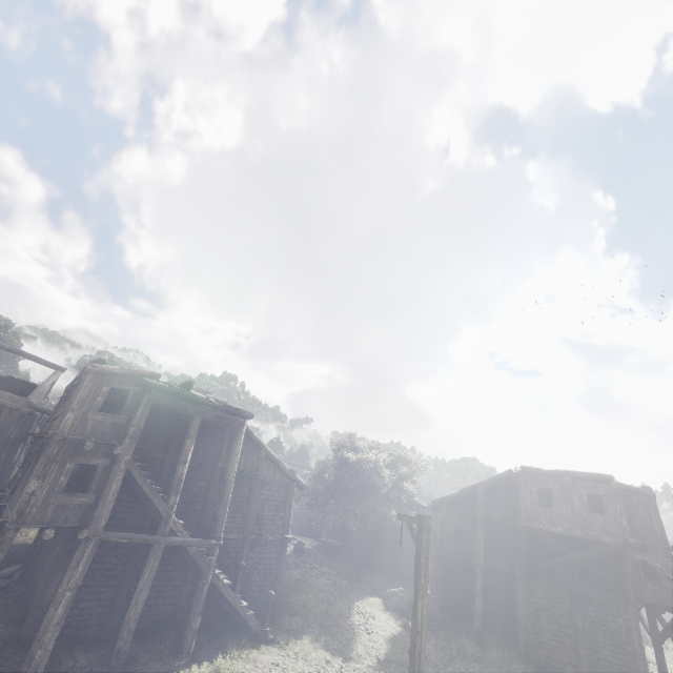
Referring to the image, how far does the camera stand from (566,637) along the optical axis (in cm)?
1762

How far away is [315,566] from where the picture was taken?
27438 mm

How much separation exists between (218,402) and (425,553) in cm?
1051

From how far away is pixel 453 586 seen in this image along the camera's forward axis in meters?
24.1

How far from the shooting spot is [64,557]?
41.3 feet

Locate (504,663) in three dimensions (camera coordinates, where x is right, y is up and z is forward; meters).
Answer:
(8.13, -15.83, 16.31)

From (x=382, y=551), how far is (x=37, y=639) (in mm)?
29361

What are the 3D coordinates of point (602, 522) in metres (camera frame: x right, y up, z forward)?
(13.93, -9.74, 17.66)

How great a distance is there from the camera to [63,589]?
10.8m

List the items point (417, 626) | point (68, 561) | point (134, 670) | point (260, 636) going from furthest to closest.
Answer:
1. point (260, 636)
2. point (68, 561)
3. point (134, 670)
4. point (417, 626)

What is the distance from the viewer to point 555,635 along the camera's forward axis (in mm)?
17781

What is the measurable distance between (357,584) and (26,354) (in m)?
29.7

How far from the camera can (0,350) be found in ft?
184

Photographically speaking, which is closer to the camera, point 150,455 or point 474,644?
point 150,455

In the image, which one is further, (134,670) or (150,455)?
(150,455)

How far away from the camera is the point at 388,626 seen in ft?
61.0

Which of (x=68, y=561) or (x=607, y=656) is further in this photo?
(x=607, y=656)

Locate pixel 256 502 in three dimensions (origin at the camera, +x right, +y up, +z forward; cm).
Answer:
(-430, -886, 1800)

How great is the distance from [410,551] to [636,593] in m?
16.9

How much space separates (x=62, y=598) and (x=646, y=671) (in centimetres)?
2542

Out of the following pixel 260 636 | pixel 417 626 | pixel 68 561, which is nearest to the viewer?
pixel 417 626

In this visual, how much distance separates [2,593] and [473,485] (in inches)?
1017

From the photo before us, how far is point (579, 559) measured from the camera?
1794 centimetres
